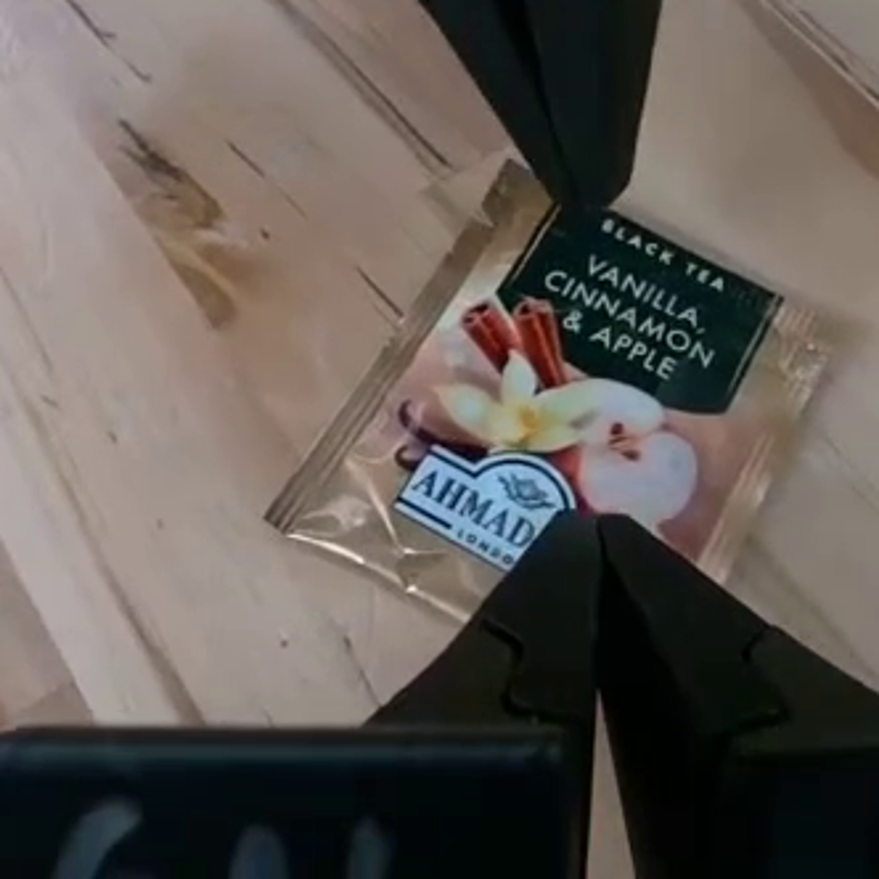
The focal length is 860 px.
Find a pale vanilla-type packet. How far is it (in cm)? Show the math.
Position in the image: (591, 379)
Opposite edges: (390, 343), (753, 517)
Apparent size = √((753 - 390)² + (517 - 343)²) = 403 px
True size ≈ 6.5 cm
Depth = focal length × true size / apparent size = 860 × 6.5 / 403 = 13.9 cm
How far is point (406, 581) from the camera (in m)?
0.13
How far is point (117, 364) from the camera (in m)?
0.14
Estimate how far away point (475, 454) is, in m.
0.13
